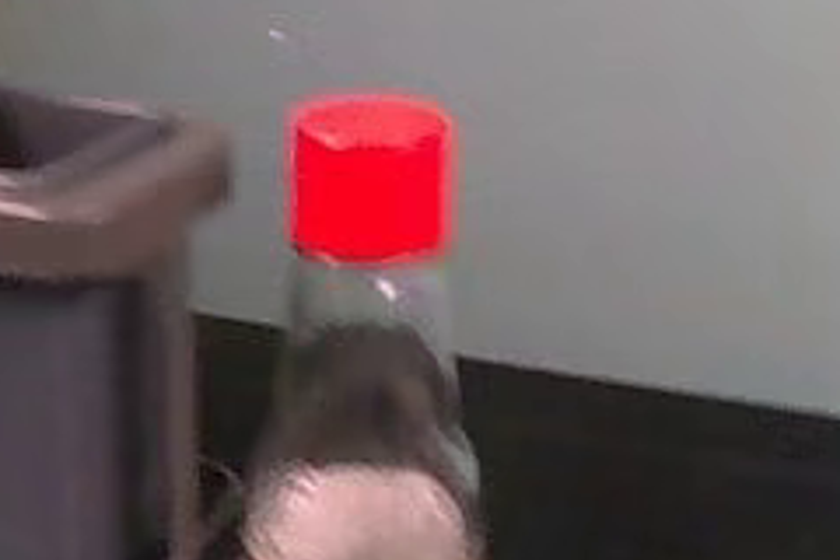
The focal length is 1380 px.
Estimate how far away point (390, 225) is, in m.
0.24
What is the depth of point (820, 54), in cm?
75.3
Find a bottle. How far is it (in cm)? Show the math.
Location: (362, 533)
Endpoints: (250, 504), (477, 504)
Size in the image = 477 − 250 = 227 px
Physical size ≈ 4.3 cm
Distance from the camera = focal length × physical size / size in the image = 1380 × 4.3 / 227 = 26.1 cm
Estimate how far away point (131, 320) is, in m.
0.25
